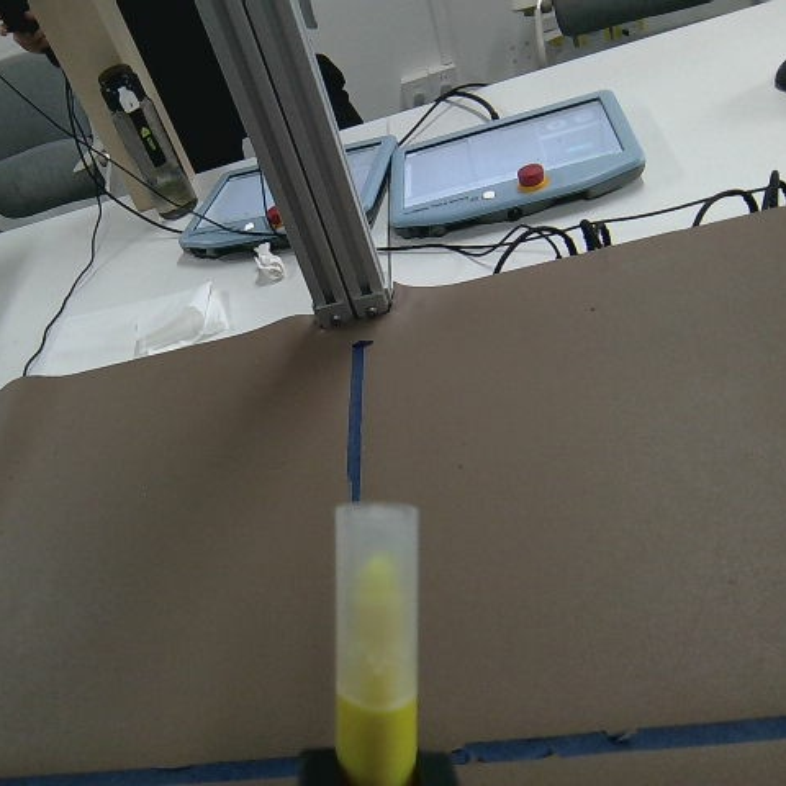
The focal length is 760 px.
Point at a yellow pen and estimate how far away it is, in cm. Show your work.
Location: (375, 531)
Edge pixels: (336, 644), (416, 644)
Size in pixels = 416 - 336 = 80 px
Actual size ≈ 1.5 cm
Distance from the camera = focal length * actual size / size in pixels = 760 * 1.5 / 80 = 14.2 cm
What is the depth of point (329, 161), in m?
0.564
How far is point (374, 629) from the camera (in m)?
0.138
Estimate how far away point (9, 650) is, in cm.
51.6
